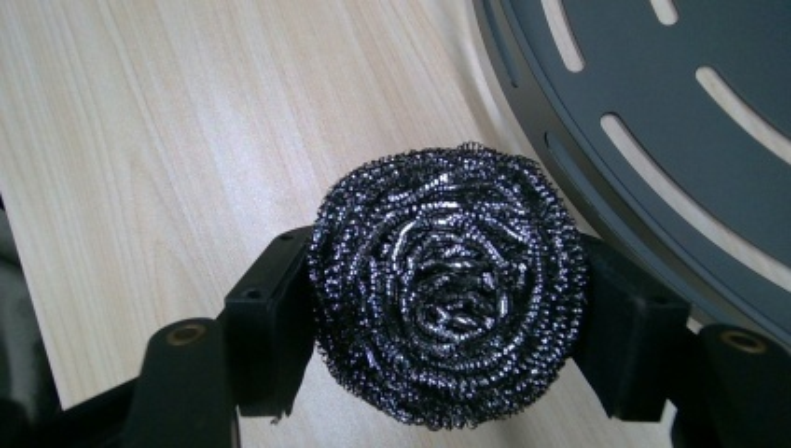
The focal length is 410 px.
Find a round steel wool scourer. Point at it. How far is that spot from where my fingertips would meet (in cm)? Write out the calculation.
Where the fingertips would meet: pixel (426, 247), depth ≈ 11.2 cm
Round steel wool scourer: pixel (446, 256), depth ≈ 6.3 cm
Ahead = object depth − fingertip depth = 6.3 − 11.2 = -4.9 cm
Right of the fingertips ≈ -0.1 cm
Down from the fingertips ≈ -0.1 cm
Straight-line distance = √(ahead² + right² + down²) = √((-4.9)² + (-0.1)² + (-0.1)²) = 4.9 cm
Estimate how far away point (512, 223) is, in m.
0.065
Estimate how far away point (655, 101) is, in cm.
15.9
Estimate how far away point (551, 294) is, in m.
0.066
